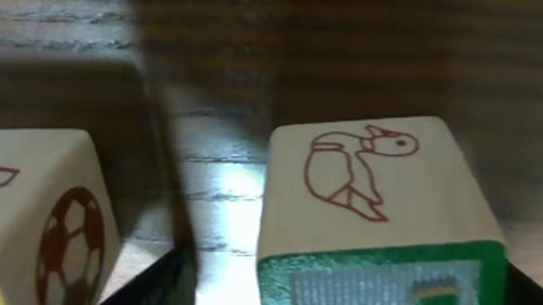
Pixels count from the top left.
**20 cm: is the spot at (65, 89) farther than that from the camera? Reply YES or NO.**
NO.

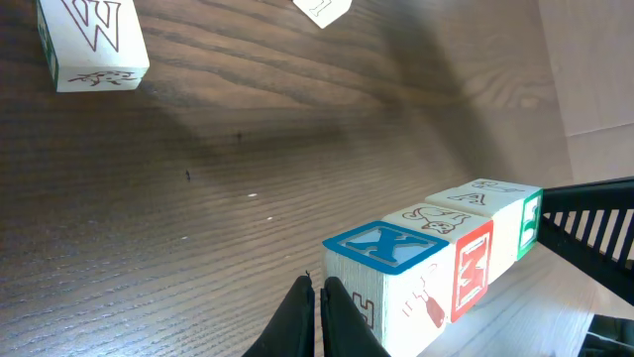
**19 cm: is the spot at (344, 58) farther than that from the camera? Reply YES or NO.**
YES.

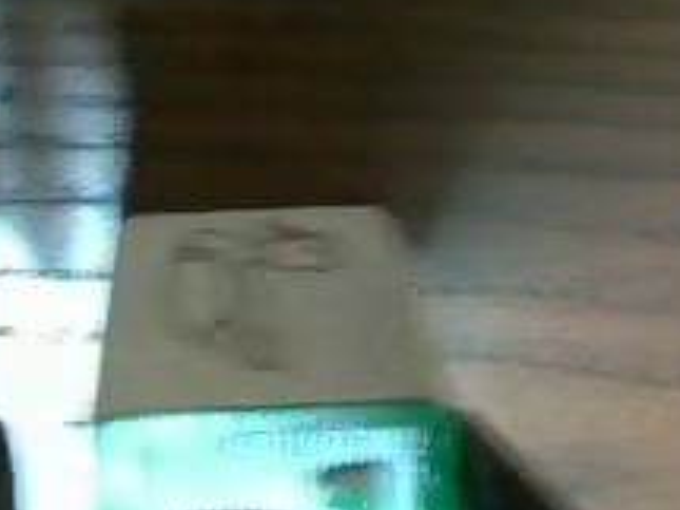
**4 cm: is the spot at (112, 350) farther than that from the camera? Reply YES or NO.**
YES.

